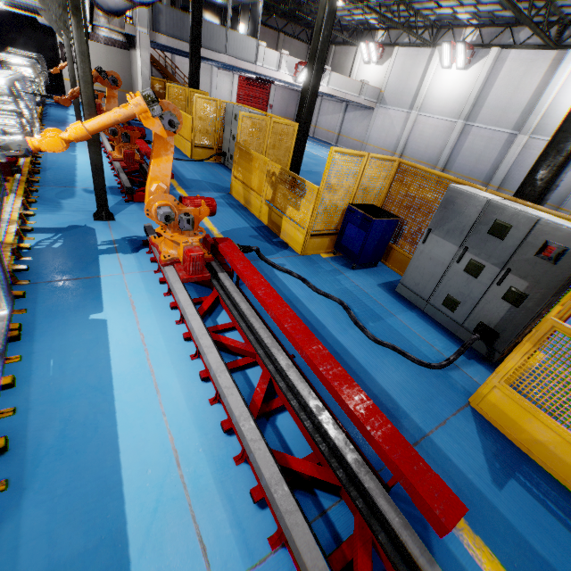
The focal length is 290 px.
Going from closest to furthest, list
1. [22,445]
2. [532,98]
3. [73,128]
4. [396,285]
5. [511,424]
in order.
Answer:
[22,445]
[73,128]
[511,424]
[396,285]
[532,98]

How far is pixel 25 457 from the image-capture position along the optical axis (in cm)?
228

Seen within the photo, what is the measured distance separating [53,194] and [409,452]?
315 inches

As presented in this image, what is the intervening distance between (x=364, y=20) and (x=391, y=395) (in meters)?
29.4

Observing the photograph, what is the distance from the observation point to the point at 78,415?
2.62 metres

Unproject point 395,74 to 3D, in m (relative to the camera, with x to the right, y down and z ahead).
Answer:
(8.80, -16.86, 22.81)

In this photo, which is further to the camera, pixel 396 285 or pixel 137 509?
pixel 396 285

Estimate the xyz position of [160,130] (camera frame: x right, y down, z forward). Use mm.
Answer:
(-1522, -1880, 3467)

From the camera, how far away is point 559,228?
12.2 feet

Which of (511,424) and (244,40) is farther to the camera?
(244,40)

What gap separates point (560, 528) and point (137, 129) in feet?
35.8

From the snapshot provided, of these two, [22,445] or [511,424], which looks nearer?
[22,445]

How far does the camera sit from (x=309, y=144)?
25.0 m

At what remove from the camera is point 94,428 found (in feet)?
8.39

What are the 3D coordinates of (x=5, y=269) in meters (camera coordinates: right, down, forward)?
(-2.71, -0.15, 2.77)

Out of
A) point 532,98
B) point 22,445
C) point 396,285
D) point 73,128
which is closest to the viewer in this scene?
point 22,445

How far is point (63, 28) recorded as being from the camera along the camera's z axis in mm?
4195

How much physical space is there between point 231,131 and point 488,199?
31.3 ft

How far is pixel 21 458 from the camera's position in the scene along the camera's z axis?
227cm

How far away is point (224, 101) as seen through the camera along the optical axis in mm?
11000

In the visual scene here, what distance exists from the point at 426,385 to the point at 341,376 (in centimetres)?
172

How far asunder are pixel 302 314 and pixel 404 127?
2429 cm

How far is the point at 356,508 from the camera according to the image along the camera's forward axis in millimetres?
2318
